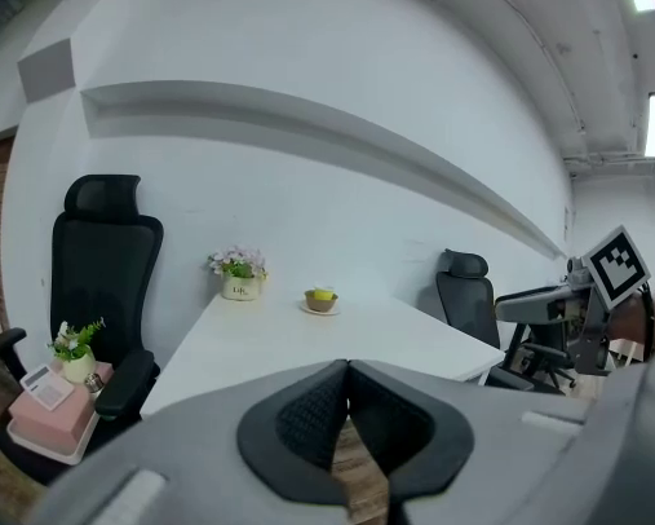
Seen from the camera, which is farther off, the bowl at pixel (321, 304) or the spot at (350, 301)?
The spot at (350, 301) sits farther back.
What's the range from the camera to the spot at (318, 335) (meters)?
That's 0.476m.
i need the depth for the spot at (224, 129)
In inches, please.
25.2in from the camera.
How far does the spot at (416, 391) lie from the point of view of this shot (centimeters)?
Approximately 6.6cm.
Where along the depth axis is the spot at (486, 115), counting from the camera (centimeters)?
I'd say 88.9cm.
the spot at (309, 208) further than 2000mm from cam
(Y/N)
N
